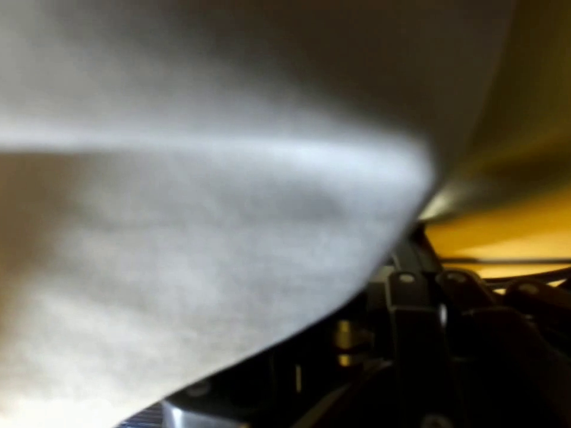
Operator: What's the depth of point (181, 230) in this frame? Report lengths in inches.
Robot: 2.3 inches
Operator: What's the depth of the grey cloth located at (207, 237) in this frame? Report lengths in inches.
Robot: 2.3 inches
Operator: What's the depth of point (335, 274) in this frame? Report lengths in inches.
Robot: 2.7 inches
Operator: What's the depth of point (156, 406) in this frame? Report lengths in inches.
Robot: 3.1 inches
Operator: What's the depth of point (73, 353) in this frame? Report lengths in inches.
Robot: 2.6 inches
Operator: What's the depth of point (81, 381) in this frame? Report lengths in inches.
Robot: 2.8 inches
